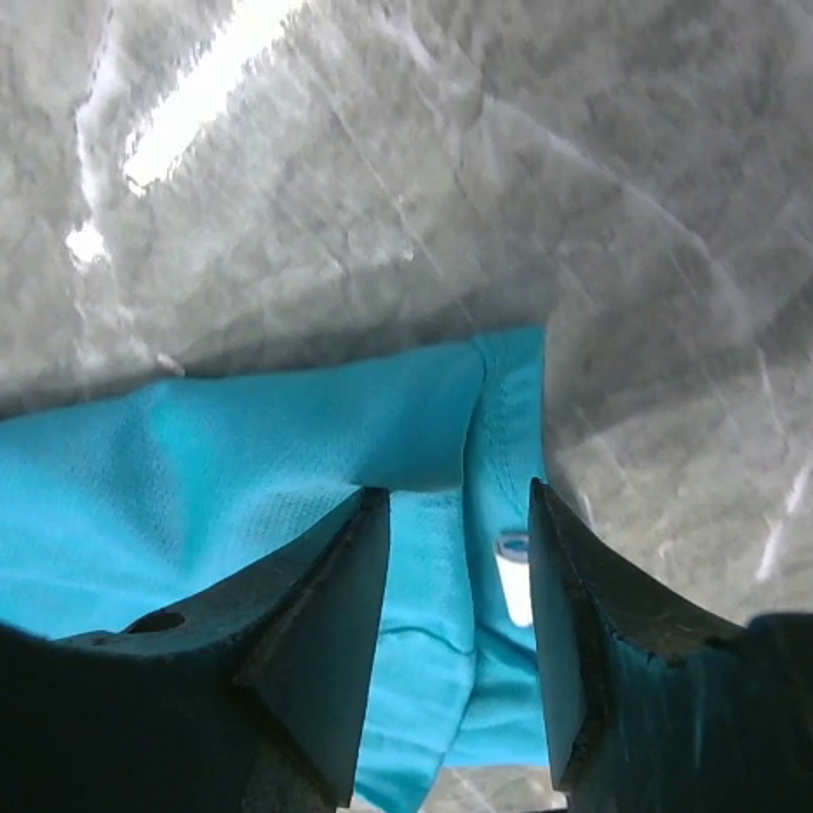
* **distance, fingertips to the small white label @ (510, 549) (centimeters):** 3
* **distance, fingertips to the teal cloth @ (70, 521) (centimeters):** 9
